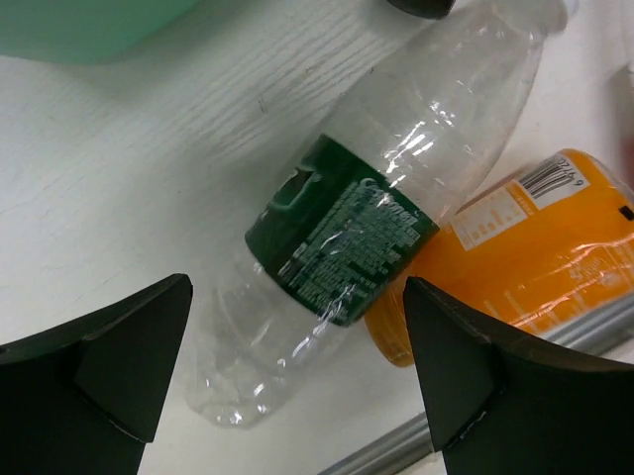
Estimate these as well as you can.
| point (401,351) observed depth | 0.181 meters |
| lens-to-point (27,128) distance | 0.174 meters |
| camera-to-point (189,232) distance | 0.194 meters |
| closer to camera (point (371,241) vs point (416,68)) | point (371,241) |
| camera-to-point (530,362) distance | 0.068 meters |
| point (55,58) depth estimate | 0.153 meters |
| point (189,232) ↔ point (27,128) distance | 0.085 meters |
